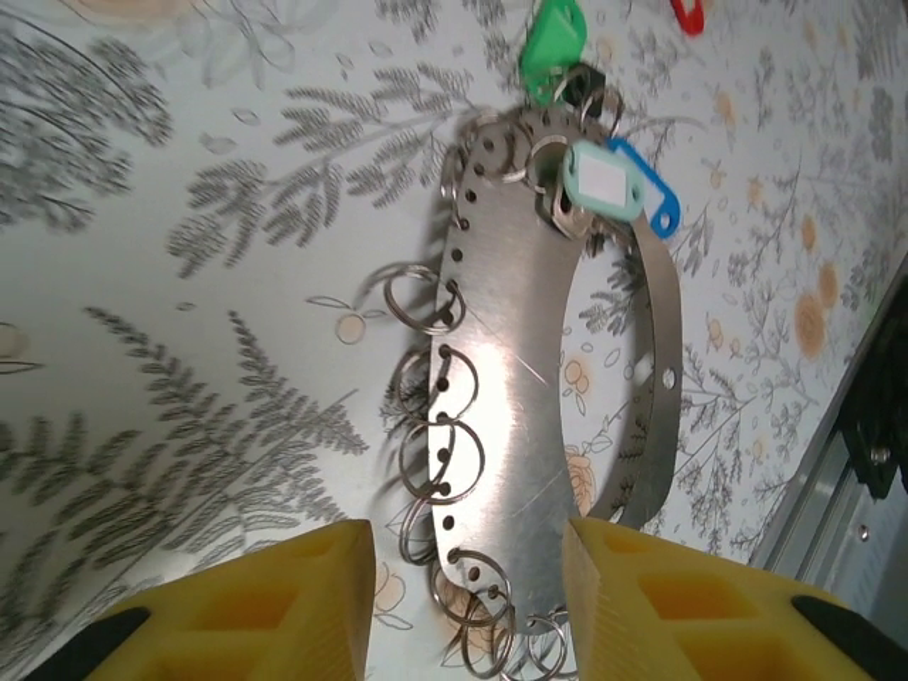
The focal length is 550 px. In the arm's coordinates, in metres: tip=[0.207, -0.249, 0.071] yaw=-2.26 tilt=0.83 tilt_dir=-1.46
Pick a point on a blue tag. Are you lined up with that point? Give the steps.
Blue tag: pixel (663, 216)
Going straight down, the gripper lands at: (328, 497)
Error right in the picture: about 0.137 m
Error up in the picture: about 0.097 m
Picture right, in the arm's axes = (cos(yaw), sin(yaw)) = (cos(-2.26), sin(-2.26)) = (-0.636, -0.772)
Picture up, in the arm's axes = (-sin(yaw), cos(yaw)) = (0.772, -0.636)
Move = error right * picture right + error up * picture up = 0.137 * (-0.636, -0.772) + 0.097 * (0.772, -0.636) = (-0.012, -0.167) m
Goal = tip + move = (0.207, -0.249) + (-0.012, -0.167) = (0.195, -0.416) m
Length of the move = sqrt((-0.012)^2 + (-0.167)^2) = 0.167 m
Lined up (within 0.02 m)? 0.167 >= 0.02, so no
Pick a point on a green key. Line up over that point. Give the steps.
Green key: pixel (551, 50)
Going straight down, the gripper lands at: (328, 497)
Error right in the picture: about 0.079 m
Error up in the picture: about 0.148 m
Picture right, in the arm's axes = (cos(yaw), sin(yaw)) = (cos(-2.26), sin(-2.26)) = (-0.636, -0.772)
Picture up, in the arm's axes = (-sin(yaw), cos(yaw)) = (0.772, -0.636)
Move = error right * picture right + error up * picture up = 0.079 * (-0.636, -0.772) + 0.148 * (0.772, -0.636) = (0.064, -0.155) m
Goal = tip + move = (0.207, -0.249) + (0.064, -0.155) = (0.271, -0.404) m
Length of the move = sqrt(0.064^2 + (-0.155)^2) = 0.168 m
Lined up before moving (within 0.02 m)? 0.168 >= 0.02, so no
